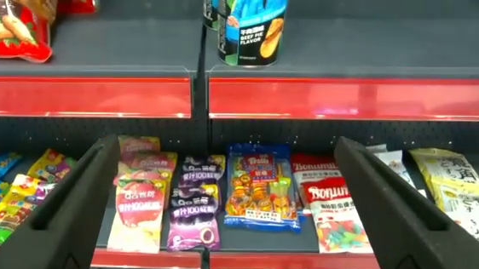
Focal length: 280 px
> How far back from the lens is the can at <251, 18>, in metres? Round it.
0.25 metres
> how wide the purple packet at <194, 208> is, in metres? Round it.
0.10 metres
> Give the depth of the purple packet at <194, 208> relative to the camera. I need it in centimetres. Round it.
62 centimetres
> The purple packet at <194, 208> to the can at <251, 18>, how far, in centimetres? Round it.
45 centimetres
